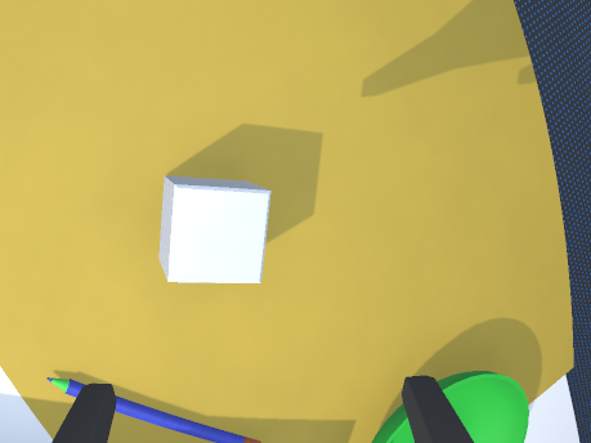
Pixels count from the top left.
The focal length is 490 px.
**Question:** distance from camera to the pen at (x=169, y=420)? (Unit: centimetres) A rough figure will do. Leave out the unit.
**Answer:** 24

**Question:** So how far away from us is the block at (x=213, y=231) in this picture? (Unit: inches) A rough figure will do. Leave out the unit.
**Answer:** 8

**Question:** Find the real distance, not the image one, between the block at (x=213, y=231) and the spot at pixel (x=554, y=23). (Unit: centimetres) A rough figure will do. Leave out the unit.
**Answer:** 159

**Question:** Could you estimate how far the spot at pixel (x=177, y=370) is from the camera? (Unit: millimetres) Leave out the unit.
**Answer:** 248

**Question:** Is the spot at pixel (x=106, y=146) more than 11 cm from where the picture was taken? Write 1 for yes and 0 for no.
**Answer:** 1

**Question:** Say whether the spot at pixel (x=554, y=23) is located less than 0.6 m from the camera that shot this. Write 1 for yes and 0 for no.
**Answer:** 0

